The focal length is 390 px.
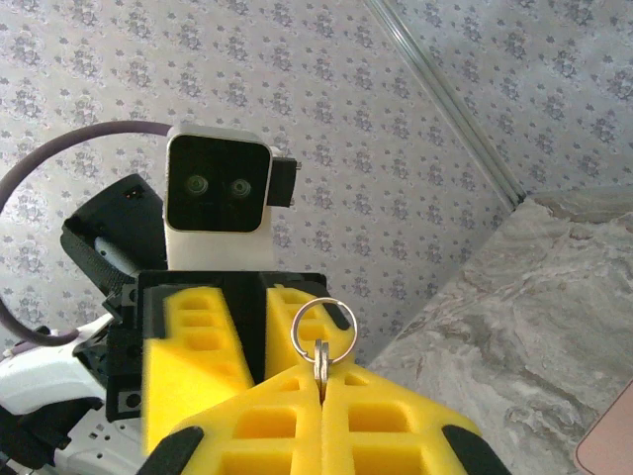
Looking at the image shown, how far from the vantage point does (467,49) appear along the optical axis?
0.70 m

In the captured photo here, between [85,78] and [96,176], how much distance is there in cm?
16.9

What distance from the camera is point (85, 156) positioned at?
0.65m

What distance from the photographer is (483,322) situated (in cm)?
62.2

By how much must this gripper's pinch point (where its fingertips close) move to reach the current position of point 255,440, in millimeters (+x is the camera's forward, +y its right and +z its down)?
(-33, -11, -4)

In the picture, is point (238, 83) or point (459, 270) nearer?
point (238, 83)

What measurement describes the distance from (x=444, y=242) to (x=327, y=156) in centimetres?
31.1

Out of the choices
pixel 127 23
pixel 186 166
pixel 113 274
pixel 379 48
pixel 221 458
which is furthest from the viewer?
pixel 379 48

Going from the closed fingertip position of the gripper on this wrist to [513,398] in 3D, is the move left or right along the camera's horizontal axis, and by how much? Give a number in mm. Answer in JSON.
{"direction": "right", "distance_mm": 242}

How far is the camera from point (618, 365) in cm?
41.9

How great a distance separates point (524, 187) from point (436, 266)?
0.824 ft

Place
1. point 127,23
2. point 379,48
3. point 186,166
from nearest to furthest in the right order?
point 186,166
point 127,23
point 379,48

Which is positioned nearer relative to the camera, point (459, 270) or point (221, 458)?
point (221, 458)

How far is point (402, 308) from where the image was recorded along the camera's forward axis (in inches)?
31.72

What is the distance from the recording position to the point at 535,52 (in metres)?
0.59

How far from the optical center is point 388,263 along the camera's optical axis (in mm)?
798

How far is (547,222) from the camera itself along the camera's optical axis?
2.348ft

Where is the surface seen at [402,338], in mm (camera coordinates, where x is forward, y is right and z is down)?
(745, 161, 197)

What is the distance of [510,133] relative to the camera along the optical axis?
2.452 feet

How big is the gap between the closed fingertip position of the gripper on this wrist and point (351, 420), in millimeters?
23

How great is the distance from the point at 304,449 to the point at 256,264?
0.12m

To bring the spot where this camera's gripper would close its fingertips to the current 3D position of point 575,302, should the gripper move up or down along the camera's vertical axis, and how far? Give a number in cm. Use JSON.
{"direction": "down", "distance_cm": 5.4}

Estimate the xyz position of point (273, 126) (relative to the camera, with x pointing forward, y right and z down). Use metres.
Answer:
(0.737, -0.086, -0.212)

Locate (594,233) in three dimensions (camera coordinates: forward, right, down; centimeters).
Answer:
(60.4, 43.7, -0.6)

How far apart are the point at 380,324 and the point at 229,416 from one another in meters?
0.75

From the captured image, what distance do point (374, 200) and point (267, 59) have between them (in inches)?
13.45

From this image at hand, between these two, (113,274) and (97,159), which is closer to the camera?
(113,274)
